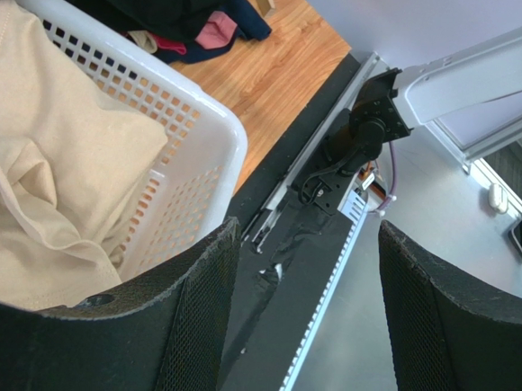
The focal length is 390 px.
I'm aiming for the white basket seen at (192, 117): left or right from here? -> That's left.
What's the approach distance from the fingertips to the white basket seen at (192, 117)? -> 0.194 m from the fingertips.
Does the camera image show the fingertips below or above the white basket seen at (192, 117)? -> In the camera image, the fingertips are below the white basket seen at (192, 117).
